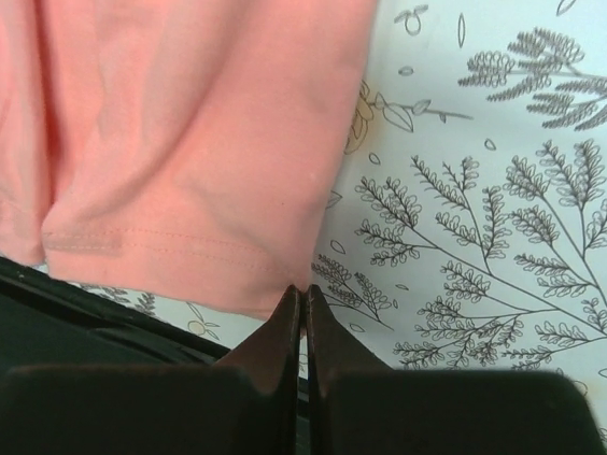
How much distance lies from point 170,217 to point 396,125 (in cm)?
8.5

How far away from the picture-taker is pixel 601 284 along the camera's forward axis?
142 mm

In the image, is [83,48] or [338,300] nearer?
[83,48]

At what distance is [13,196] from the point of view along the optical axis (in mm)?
167

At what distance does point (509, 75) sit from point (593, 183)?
0.043 metres

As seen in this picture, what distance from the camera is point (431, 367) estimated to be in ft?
0.560

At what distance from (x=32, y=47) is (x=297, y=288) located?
0.124 meters

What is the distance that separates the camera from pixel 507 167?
137 millimetres

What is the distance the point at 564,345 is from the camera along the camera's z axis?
15.3cm

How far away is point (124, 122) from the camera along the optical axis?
0.143m

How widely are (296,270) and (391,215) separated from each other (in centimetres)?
4.0

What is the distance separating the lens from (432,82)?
134mm

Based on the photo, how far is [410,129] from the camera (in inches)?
5.54

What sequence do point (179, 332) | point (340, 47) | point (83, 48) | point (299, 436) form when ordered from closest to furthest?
point (299, 436), point (340, 47), point (83, 48), point (179, 332)

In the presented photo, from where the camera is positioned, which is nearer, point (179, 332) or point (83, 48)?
point (83, 48)

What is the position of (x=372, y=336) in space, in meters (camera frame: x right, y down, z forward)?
(0.029, 0.045, 0.173)

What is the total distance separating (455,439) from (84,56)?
162mm

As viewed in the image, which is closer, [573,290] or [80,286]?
[573,290]

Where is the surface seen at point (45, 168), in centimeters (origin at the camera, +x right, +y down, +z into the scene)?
(-9.7, -2.2, 16.0)

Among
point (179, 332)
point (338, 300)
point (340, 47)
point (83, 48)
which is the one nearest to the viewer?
point (340, 47)

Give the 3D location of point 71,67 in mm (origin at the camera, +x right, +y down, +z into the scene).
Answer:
(-80, -56, 148)

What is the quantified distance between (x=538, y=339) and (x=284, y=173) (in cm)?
11.3

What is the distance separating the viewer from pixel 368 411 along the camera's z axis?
0.103ft
